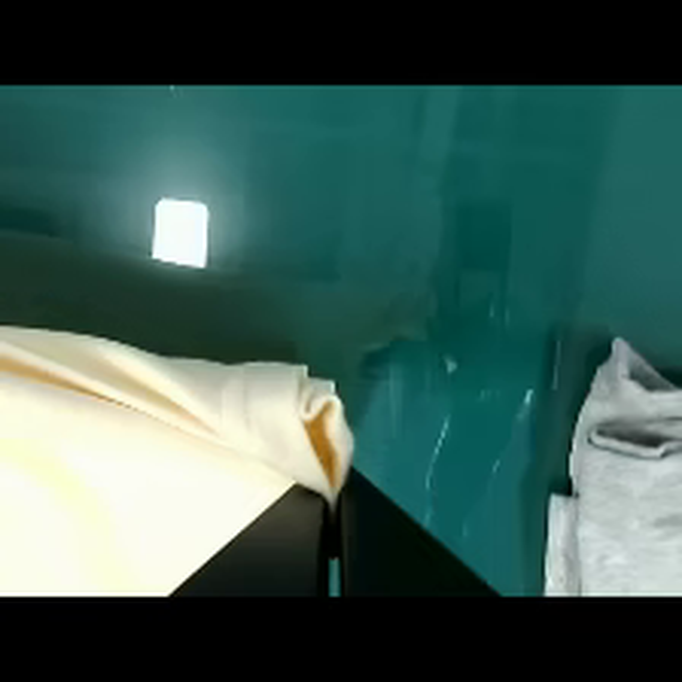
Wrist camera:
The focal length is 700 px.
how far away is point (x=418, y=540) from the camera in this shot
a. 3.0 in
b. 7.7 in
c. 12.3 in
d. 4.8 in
d. 4.8 in
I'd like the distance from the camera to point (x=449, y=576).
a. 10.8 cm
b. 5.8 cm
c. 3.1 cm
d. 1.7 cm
a. 10.8 cm
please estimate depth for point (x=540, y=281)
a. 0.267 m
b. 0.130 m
a. 0.267 m
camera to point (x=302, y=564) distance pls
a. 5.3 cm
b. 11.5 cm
b. 11.5 cm
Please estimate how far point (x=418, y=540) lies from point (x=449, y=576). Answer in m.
0.015 m
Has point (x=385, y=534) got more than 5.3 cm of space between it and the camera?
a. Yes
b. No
a. Yes
